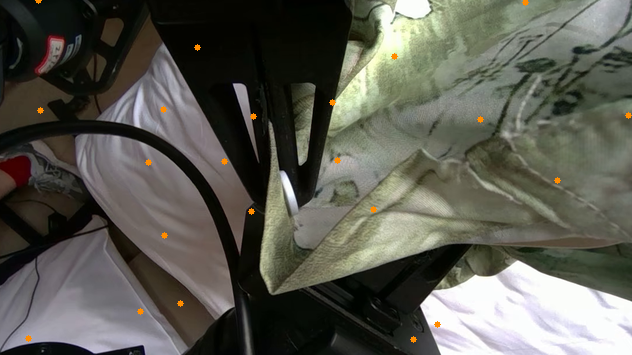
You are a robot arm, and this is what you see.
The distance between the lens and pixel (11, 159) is one hundred thirteen centimetres.
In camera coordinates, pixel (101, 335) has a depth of ninety-one centimetres.
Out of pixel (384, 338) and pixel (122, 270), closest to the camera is pixel (384, 338).
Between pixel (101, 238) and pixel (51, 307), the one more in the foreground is pixel (51, 307).
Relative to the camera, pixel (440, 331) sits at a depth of forty-five centimetres.
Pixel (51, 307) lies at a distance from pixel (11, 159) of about fifty-three centimetres.
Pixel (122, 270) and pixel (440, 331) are ninety-two centimetres apart.
